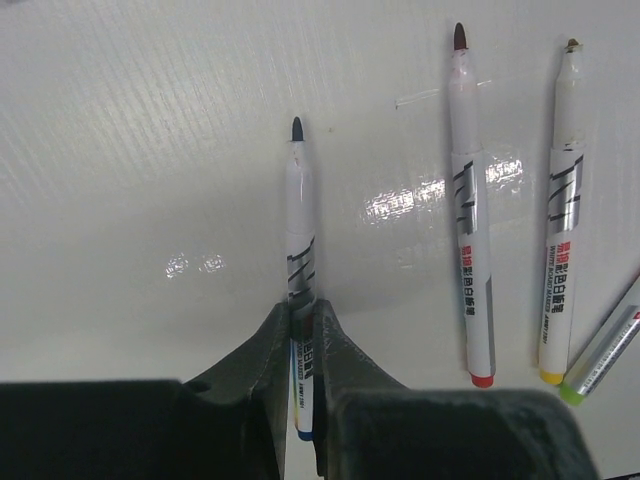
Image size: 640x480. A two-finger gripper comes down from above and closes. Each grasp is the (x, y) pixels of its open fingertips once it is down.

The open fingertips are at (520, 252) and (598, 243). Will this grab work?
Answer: Yes

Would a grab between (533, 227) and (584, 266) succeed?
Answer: No

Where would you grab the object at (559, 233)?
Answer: [[513, 258], [602, 242]]

